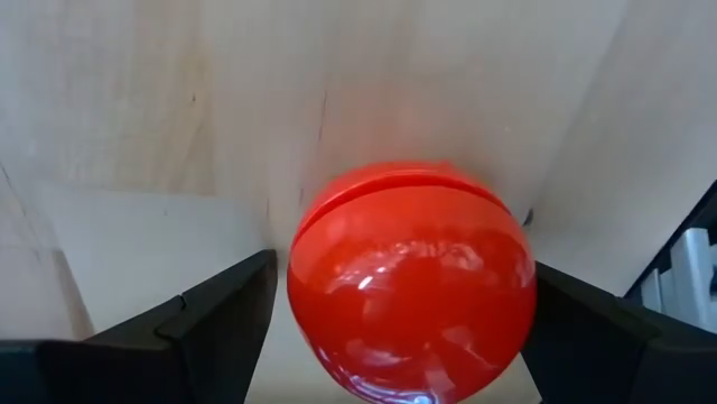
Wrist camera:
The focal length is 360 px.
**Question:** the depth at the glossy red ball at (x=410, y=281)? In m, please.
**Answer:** about 0.066 meters

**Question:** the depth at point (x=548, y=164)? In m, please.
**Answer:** about 0.097 meters

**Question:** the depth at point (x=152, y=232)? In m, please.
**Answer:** about 0.102 meters

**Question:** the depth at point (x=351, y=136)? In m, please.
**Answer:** about 0.089 meters

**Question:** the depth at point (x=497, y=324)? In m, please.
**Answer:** about 0.070 meters

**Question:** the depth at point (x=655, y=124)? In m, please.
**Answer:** about 0.092 meters

